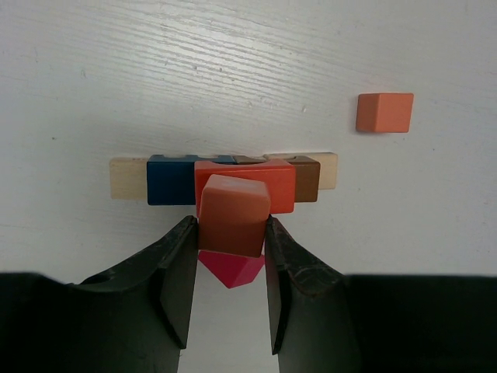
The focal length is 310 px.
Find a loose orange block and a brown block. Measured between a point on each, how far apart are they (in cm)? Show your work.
Loose orange block: at (384, 113), depth ≈ 22.9 cm
Brown block: at (307, 179), depth ≈ 21.6 cm
Gap across the image ≈ 8.0 cm
Depth gap = 22.9 − 21.6 = 1.3 cm
Straight-line distance = √(gap across the image² + depth gap²) = √(8.0² + 1.3²) = 8.1 cm
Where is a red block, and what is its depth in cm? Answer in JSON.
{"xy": [231, 270], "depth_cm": 24.8}
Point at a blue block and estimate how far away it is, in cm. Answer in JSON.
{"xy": [172, 181], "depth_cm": 20.1}
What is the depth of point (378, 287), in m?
0.03
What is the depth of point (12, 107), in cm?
21.4
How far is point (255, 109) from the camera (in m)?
0.24
